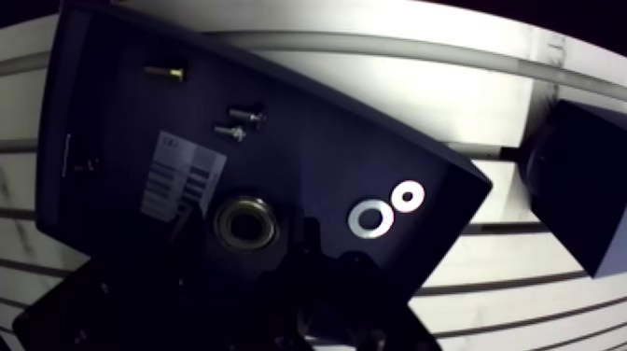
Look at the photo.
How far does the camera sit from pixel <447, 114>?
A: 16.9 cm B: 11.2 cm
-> A
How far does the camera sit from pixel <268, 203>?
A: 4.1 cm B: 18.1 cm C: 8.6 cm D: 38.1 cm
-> B
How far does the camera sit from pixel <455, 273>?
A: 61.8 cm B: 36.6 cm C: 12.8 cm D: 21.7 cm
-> D
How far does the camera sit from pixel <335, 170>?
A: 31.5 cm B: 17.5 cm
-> B
